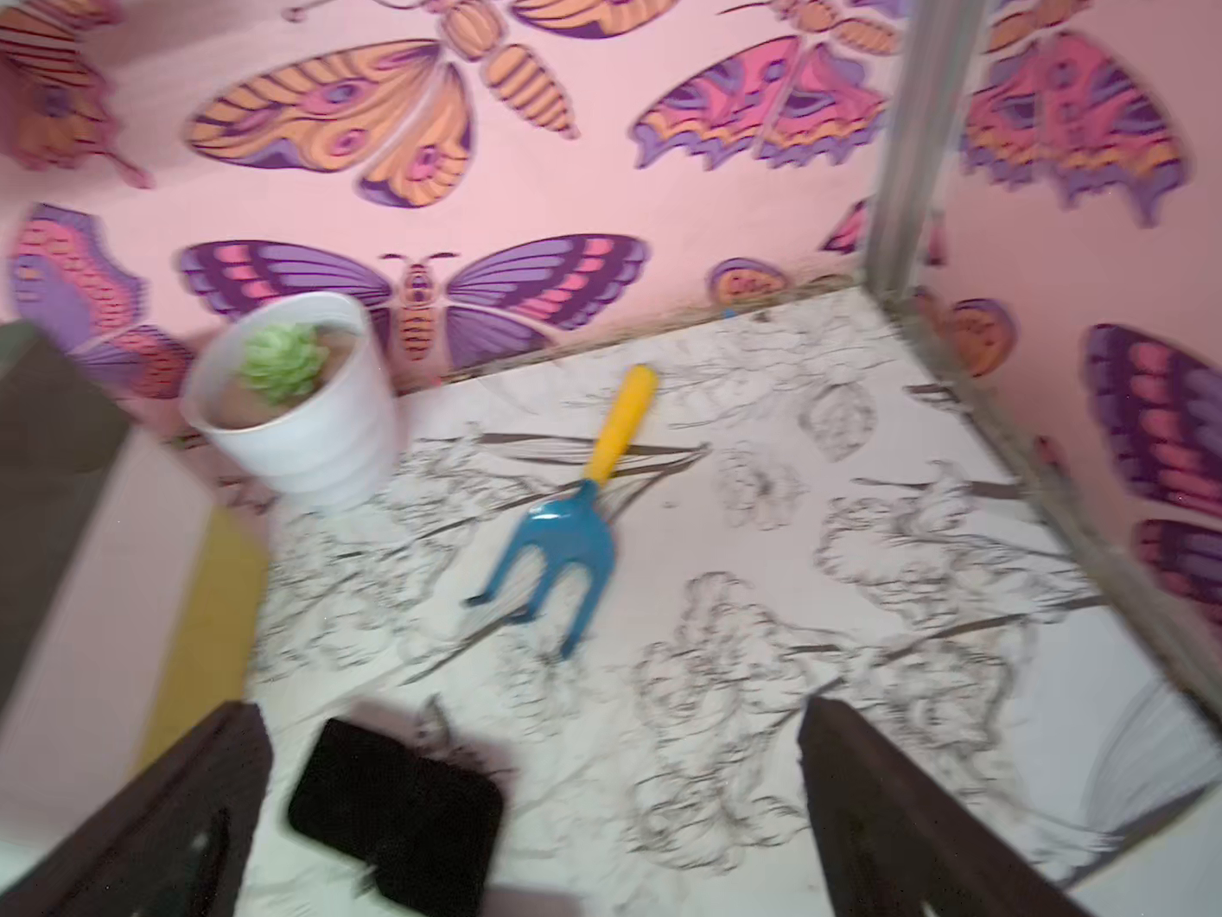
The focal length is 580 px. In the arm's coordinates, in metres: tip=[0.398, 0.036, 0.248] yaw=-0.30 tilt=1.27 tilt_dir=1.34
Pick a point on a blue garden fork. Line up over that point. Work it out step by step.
Blue garden fork: pixel (564, 528)
Going straight down, the gripper lands: below the image
Gap right in the image ≈ -0.029 m
Gap up in the image ≈ 0.190 m
Image right, in the arm's axes = (cos(yaw), sin(yaw)) = (cos(-0.30), sin(-0.30)) = (0.955, -0.296)
Image up, in the arm's axes = (-sin(yaw), cos(yaw)) = (0.296, 0.955)
Move = gap right * image right + gap up * image up = -0.029 * (0.955, -0.296) + 0.190 * (0.296, 0.955) = (0.029, 0.190) m
Target = tip + move = (0.398, 0.036) + (0.029, 0.190) = (0.427, 0.226) m
Distance to move = sqrt(0.029^2 + 0.190^2) = 0.192 m
Already lined up (within 0.02 m)? 0.192 >= 0.02, so no
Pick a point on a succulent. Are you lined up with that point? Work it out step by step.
Succulent: pixel (282, 366)
Going straight down, the gripper lands: below the image
Gap right in the image ≈ -0.197 m
Gap up in the image ≈ 0.261 m
Image right, in the arm's axes = (cos(yaw), sin(yaw)) = (cos(-0.30), sin(-0.30)) = (0.955, -0.296)
Image up, in the arm's axes = (-sin(yaw), cos(yaw)) = (0.296, 0.955)
Move = gap right * image right + gap up * image up = -0.197 * (0.955, -0.296) + 0.261 * (0.296, 0.955) = (-0.111, 0.308) m
Target = tip + move = (0.398, 0.036) + (-0.111, 0.308) = (0.287, 0.344) m
Distance to move = sqrt((-0.111)^2 + 0.308^2) = 0.327 m
Lined up (within 0.02 m)? 0.327 >= 0.02, so no
